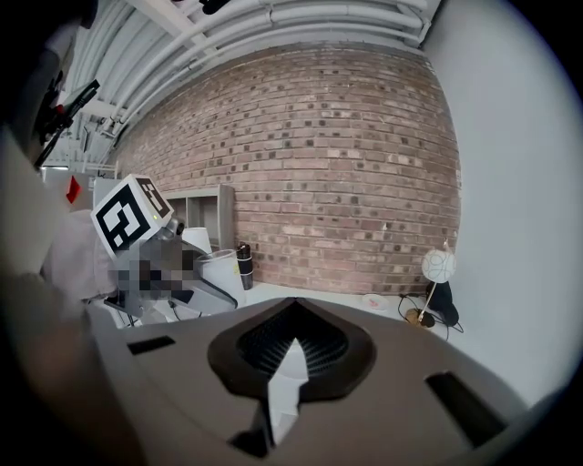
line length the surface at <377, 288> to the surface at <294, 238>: 21.6 inches.
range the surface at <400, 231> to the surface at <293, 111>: 33.8 inches.
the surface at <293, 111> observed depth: 24.2 inches.
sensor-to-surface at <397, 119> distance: 20.1 inches.
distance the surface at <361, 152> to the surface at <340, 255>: 21.0 inches.
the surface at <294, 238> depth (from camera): 28.6 inches.
